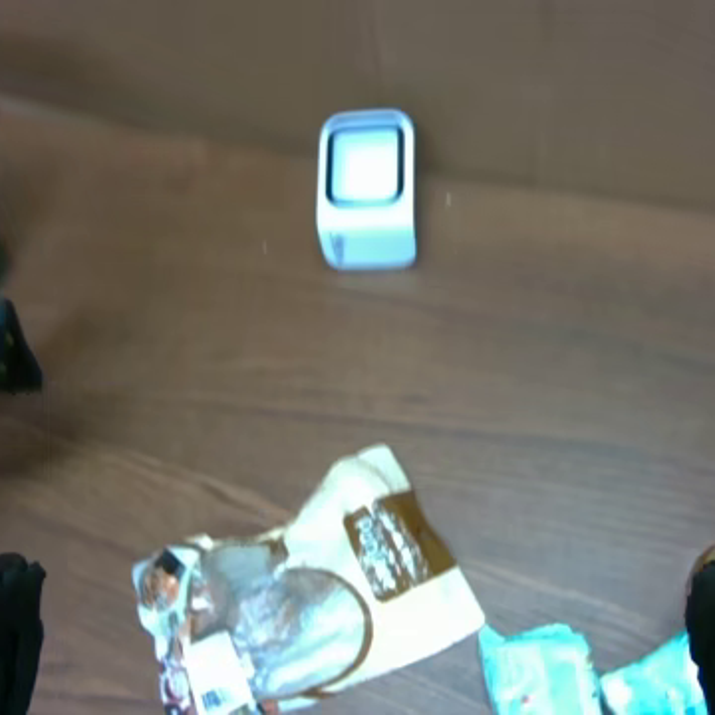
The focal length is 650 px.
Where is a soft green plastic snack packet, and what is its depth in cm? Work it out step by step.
Pixel: (537, 662)
Edge pixels: (485, 674), (592, 668)
Size in the image = √((592 − 485)² + (674 − 668)²) = 107 px
Real size ≈ 6.7 cm
Distance = focal length × real size ÷ size in the image = 650 × 6.7 ÷ 107 = 40.7 cm
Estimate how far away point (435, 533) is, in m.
0.492
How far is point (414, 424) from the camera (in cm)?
54.0
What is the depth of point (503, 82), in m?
0.565
